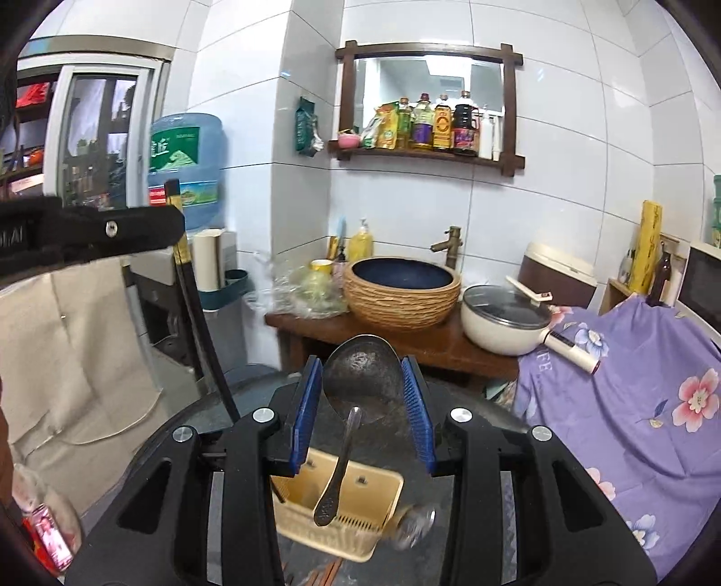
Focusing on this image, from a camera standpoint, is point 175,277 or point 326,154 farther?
point 326,154

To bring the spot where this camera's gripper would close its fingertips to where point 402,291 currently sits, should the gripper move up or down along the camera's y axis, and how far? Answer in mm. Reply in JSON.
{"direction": "up", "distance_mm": 33}

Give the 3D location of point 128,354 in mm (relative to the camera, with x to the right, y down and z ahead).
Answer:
(-902, 249, 779)

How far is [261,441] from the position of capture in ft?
0.222

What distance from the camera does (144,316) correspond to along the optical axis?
82.3 centimetres

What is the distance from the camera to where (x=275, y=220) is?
85.1cm

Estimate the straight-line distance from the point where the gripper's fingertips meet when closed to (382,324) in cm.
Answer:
67.7

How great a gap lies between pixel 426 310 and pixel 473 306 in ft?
0.432

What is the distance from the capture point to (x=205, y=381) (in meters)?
0.848

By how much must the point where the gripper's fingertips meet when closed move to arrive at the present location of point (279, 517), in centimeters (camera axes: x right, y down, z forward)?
(-9.3, 22.2, 9.8)

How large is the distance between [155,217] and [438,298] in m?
0.726

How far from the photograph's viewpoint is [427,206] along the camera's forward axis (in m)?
1.037

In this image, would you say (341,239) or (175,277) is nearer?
(175,277)

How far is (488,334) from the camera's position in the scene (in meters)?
0.671

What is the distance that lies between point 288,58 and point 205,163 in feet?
1.479

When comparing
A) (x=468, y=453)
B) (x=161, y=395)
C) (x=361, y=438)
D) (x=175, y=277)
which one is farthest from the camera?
(x=161, y=395)

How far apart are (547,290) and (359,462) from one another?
2.467ft

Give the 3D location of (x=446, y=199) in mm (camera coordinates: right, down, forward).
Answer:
(336, -353, 1005)

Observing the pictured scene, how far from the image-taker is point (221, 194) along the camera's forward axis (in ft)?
2.813

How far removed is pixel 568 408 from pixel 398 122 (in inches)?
42.24

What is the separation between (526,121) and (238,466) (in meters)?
1.212

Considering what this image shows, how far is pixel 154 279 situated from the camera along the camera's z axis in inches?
27.51

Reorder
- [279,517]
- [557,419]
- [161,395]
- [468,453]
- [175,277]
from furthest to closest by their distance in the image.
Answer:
[161,395]
[175,277]
[557,419]
[279,517]
[468,453]

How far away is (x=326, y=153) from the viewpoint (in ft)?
3.483

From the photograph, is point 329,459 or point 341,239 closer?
point 329,459

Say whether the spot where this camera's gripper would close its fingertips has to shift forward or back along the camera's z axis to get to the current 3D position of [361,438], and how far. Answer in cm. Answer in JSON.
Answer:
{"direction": "forward", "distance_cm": 31.9}

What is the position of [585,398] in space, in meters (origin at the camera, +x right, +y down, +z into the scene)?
(0.583, 0.280, 0.500)
